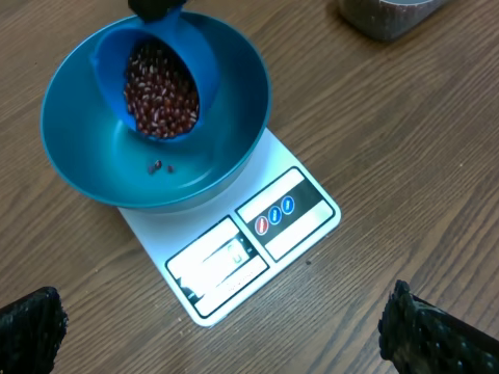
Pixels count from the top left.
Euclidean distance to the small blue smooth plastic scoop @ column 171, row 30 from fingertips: 20 cm.
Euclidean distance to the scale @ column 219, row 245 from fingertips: 19 cm.
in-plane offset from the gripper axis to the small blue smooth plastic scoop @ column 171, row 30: 4 cm to the left, then 7 cm up.
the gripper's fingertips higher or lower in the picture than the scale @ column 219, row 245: Lower.
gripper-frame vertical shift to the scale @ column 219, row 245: 9 cm down.
